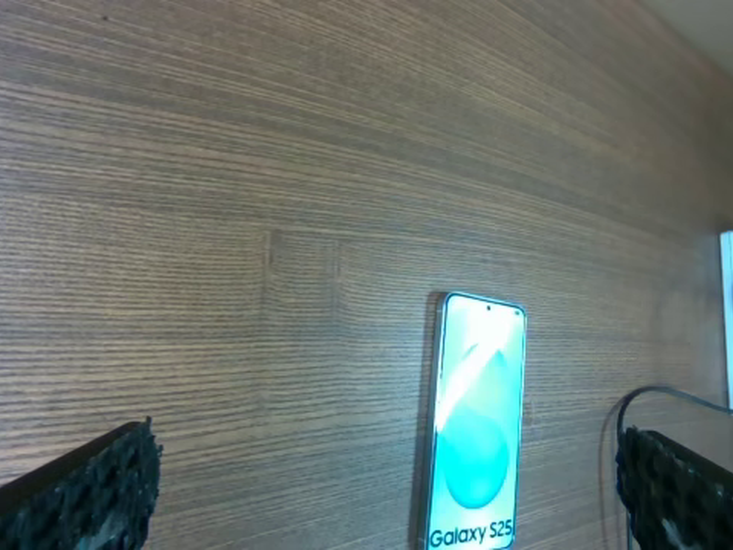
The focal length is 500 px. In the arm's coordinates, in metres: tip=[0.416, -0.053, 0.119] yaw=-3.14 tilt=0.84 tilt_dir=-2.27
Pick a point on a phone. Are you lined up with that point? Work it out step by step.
Phone: pixel (480, 336)
Where the gripper would land if lowered straight down: (202, 396)
Offset right in the picture ≈ 0.154 m
Offset up in the picture ≈ 0.028 m
Picture right, in the arm's axes = (cos(yaw), sin(yaw)) = (cos(-3.14), sin(-3.14)) = (-1.000, -0.002)
Picture up, in the arm's axes = (-sin(yaw), cos(yaw)) = (0.002, -1.000)
Move = offset right × picture right + offset up × picture up = 0.154 × (-1.000, -0.002) + 0.028 × (0.002, -1.000) = (-0.154, -0.028) m
New position = tip + move = (0.416, -0.053) + (-0.154, -0.028) = (0.262, -0.081) m
Length of the move = √((-0.154)² + (-0.028)²) = 0.157 m
Lined up (within 0.02 m)? 0.157 ≥ 0.02, so no
